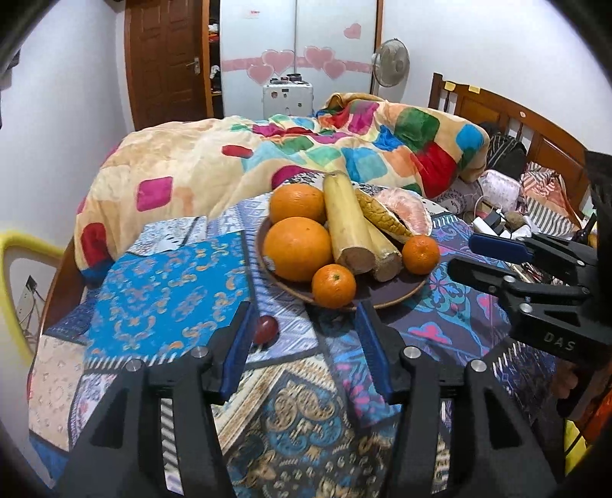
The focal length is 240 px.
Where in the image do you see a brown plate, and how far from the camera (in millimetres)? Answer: (394, 295), 192 millimetres
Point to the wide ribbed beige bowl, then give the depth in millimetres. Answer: Not found
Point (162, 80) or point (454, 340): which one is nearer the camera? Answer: Point (454, 340)
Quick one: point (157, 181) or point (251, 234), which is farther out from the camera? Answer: Point (157, 181)
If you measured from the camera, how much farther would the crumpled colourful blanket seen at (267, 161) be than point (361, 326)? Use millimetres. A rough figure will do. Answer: Around 336 millimetres
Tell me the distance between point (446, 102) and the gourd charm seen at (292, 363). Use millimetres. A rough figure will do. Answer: Not in view
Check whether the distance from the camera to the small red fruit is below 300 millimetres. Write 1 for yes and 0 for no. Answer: 1
